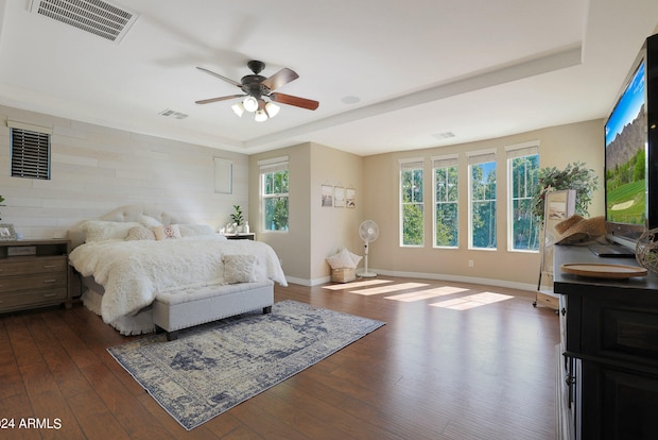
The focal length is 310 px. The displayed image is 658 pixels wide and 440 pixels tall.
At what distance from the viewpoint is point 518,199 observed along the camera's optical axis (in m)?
5.04

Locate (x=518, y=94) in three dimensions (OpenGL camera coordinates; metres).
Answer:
(2.05, 1.36, -3.40)

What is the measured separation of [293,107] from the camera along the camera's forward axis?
4.16 metres

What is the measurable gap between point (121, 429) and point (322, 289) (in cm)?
352

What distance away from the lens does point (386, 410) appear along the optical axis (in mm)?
1856

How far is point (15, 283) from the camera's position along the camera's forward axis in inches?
136

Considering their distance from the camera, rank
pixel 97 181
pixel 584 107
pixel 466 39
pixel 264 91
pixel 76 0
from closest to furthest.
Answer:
1. pixel 76 0
2. pixel 466 39
3. pixel 264 91
4. pixel 584 107
5. pixel 97 181

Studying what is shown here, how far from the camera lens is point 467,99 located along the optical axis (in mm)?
3530

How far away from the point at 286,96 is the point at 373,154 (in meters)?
3.65

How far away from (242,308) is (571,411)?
9.22 feet

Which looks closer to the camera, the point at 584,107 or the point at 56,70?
the point at 56,70

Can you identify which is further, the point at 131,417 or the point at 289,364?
the point at 289,364

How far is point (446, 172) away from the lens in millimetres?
5758

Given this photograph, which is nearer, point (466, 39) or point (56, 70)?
point (466, 39)

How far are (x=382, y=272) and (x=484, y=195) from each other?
7.84ft

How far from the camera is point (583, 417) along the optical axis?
0.95 metres

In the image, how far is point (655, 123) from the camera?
123 centimetres

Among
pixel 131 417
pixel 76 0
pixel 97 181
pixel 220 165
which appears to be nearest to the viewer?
pixel 131 417

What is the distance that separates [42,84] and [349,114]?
11.9ft

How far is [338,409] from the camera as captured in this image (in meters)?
1.87

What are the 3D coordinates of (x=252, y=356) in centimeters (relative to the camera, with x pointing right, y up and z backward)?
(-63, -111, -254)

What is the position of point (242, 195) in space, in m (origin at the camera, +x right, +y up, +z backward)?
(-1.77, 0.51, -6.35)

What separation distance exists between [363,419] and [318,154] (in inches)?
172
